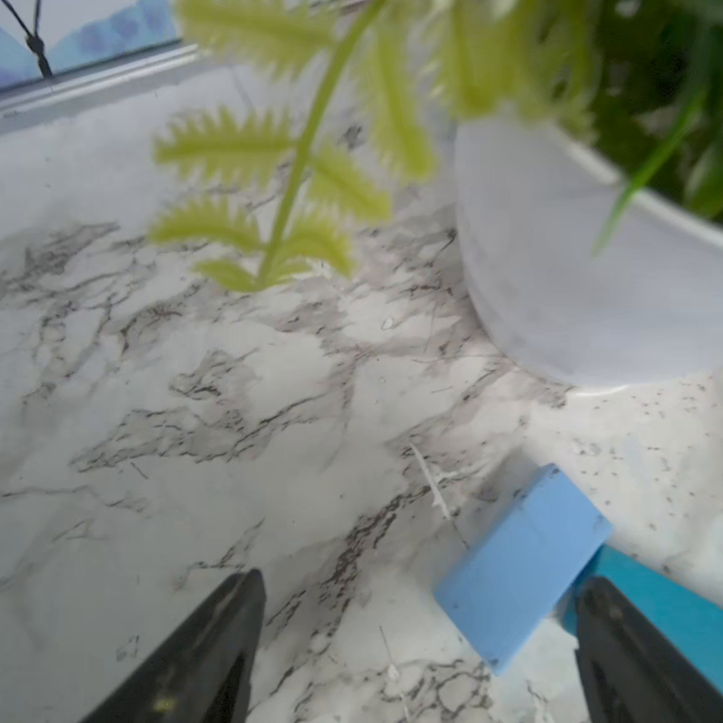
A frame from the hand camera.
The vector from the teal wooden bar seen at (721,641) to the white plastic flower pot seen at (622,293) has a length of 126 mm.
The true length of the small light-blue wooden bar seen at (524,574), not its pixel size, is 60 mm.
